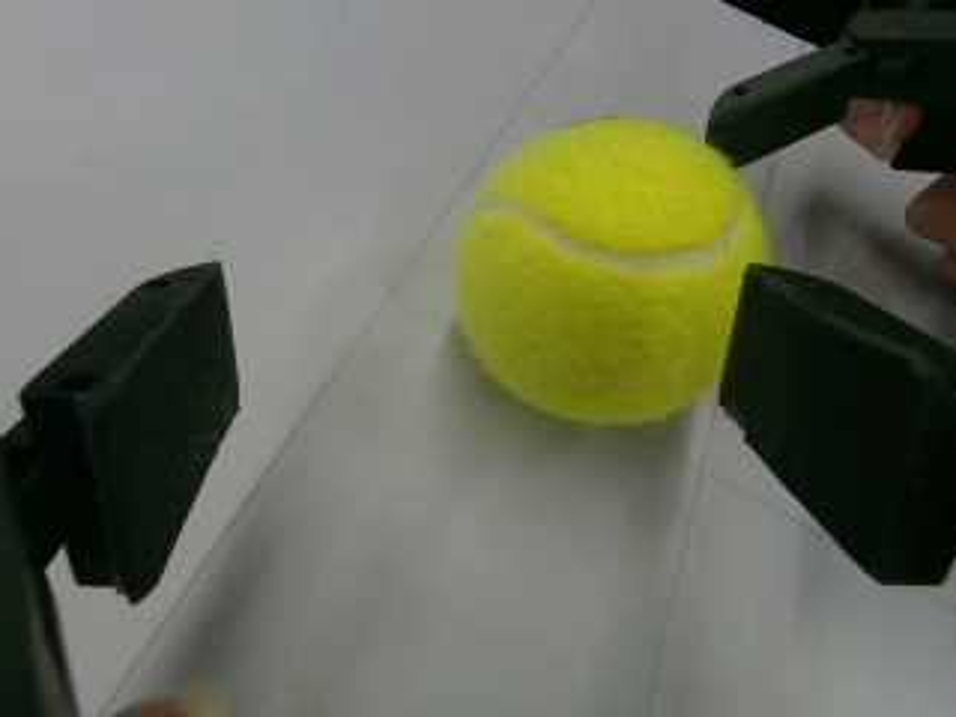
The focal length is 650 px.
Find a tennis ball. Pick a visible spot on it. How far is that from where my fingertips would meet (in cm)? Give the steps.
Where the fingertips would meet: pixel (467, 330), depth: about 10.8 cm
Tennis ball: pixel (613, 234), depth: about 11.6 cm
Forward = object depth - fingertip depth = 11.6 - 10.8 = 0.8 cm
Right of the fingertips: about 2.6 cm
Down from the fingertips: about -1.8 cm
Distance = sqrt(forward^2 + right^2 + down^2) = sqrt(0.8^2 + 2.6^2 + (-1.8)^2) = 3.3 cm
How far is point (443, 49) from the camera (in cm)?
23.2
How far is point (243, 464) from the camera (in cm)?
13.6
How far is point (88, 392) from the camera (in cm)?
6.9
